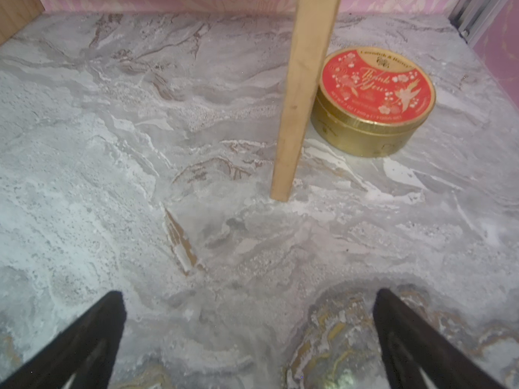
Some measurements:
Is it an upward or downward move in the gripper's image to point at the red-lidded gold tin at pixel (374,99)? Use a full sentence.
Per the wrist feed, pointing the jaws at the red-lidded gold tin at pixel (374,99) needs a move up.
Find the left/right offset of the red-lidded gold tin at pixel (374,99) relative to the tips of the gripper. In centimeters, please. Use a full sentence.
The left/right displacement of the red-lidded gold tin at pixel (374,99) relative to the tool tip is 10.4 centimetres to the right.
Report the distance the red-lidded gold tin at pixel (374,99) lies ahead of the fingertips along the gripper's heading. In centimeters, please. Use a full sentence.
Projected onto the approach axis, the distance from the fingertips to the red-lidded gold tin at pixel (374,99) comes to 14.6 centimetres.
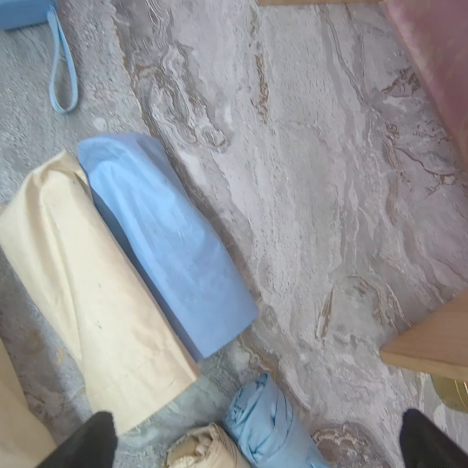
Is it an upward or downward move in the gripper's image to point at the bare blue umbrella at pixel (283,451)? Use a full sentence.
Per the wrist feed, pointing the jaws at the bare blue umbrella at pixel (283,451) needs a move down.
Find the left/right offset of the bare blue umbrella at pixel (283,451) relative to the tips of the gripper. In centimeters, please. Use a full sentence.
The left/right displacement of the bare blue umbrella at pixel (283,451) relative to the tool tip is 2.3 centimetres to the right.
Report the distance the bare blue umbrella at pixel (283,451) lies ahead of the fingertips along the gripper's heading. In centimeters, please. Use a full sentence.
Projected onto the approach axis, the distance from the fingertips to the bare blue umbrella at pixel (283,451) comes to 8.7 centimetres.
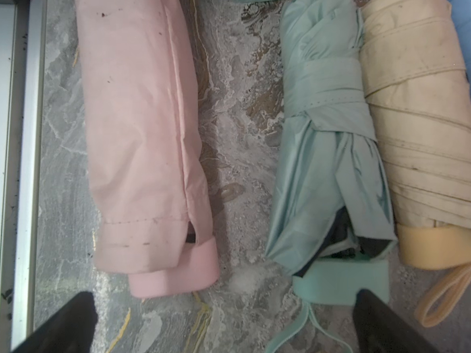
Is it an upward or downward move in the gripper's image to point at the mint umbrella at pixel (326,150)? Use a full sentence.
Per the wrist feed, pointing the jaws at the mint umbrella at pixel (326,150) needs a move up.
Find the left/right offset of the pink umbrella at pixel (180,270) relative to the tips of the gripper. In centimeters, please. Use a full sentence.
The left/right displacement of the pink umbrella at pixel (180,270) relative to the tool tip is 2.2 centimetres to the left.
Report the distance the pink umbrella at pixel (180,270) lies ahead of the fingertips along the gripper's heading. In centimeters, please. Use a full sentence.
Projected onto the approach axis, the distance from the fingertips to the pink umbrella at pixel (180,270) comes to 4.2 centimetres.
